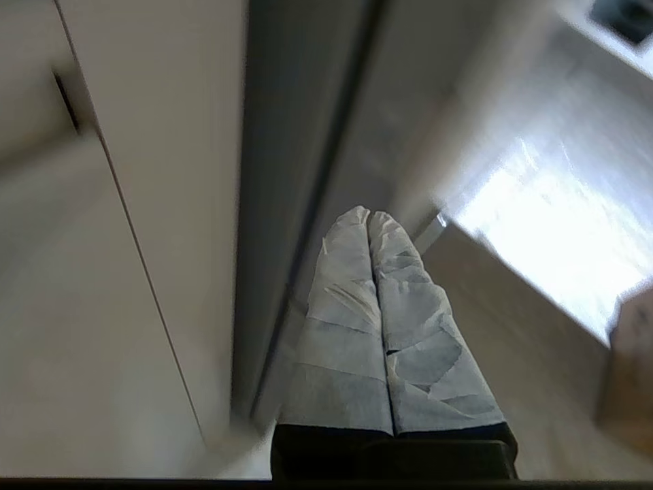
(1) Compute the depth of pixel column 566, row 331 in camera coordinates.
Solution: 129.5 cm.
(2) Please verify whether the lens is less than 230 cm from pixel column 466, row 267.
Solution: Yes.
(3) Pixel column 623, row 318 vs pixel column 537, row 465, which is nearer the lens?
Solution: Pixel column 537, row 465.
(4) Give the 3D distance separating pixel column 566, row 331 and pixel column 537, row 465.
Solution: 39.7 cm.
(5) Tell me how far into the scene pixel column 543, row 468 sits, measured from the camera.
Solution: 111.6 cm.
